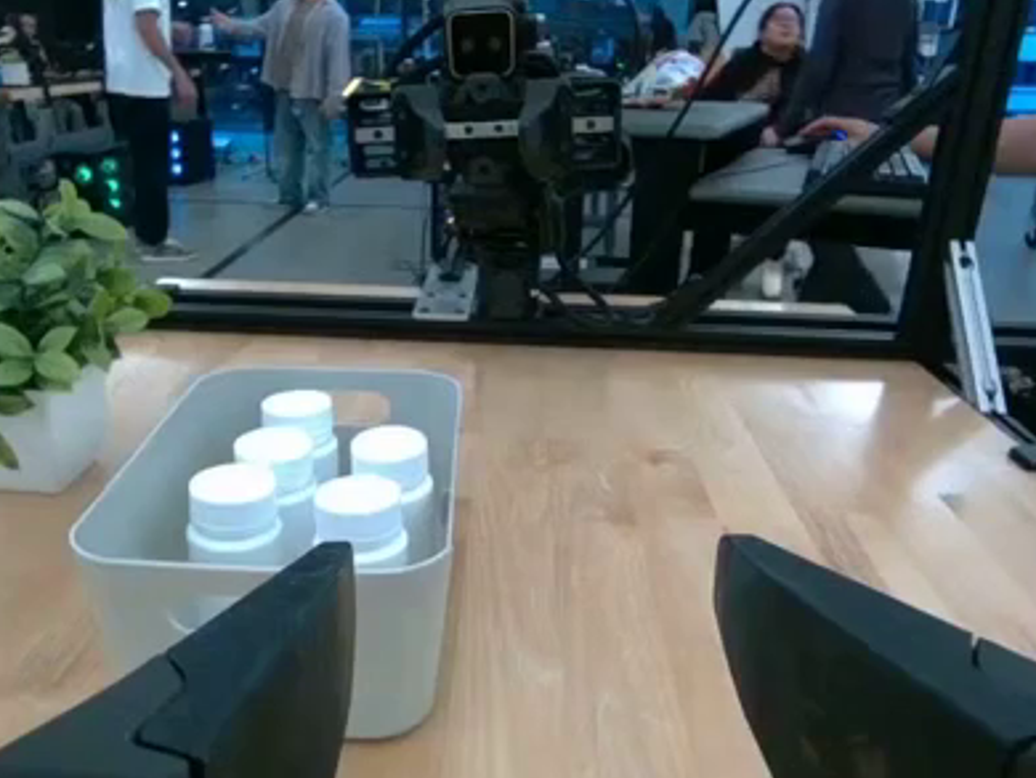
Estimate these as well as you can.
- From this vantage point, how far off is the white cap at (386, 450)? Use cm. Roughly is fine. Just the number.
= 39
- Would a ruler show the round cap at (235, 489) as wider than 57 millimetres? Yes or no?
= No
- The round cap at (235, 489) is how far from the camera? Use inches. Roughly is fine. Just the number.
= 14
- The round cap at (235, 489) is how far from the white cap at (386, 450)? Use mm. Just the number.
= 73
